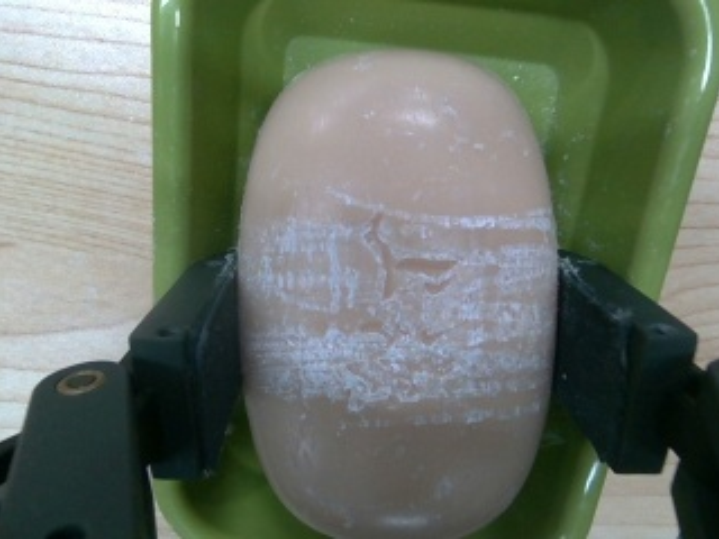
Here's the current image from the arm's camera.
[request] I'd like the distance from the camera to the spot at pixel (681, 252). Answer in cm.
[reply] 12.1
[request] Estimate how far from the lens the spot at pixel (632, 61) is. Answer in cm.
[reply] 9.1
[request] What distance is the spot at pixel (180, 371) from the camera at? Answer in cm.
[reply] 6.5
